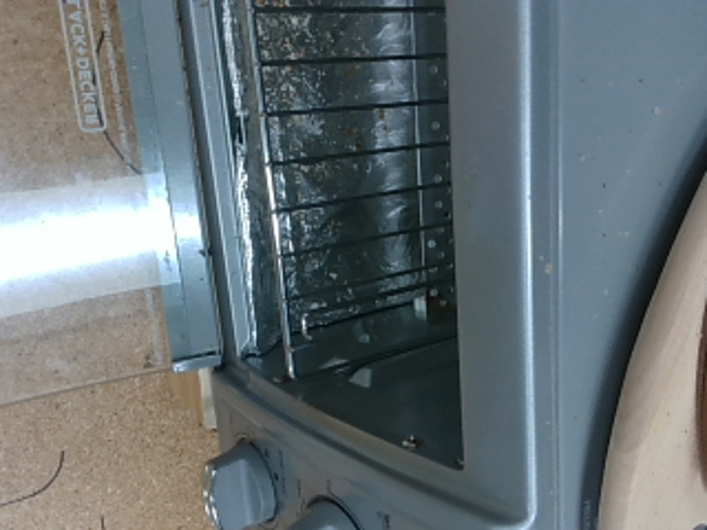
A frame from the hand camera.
The point at [339, 367] and the point at [32, 509] differ in depth, and the closer of them is the point at [339, 367].
The z-distance from the camera to the point at [244, 47] is twenty-eight centimetres.
A string stretched from the point at [32, 509] to the point at [385, 93] would measure twenty-nine centimetres.
From the lens, the point at [146, 343] is about thirty-eight centimetres away.
Out of the point at [239, 197] and the point at [438, 171], the one further from the camera is the point at [438, 171].
In camera coordinates, the point at [385, 93] has a depth of thirty-five centimetres.
The actual distance between the point at [244, 47] and the point at [239, 197] is close to six centimetres.
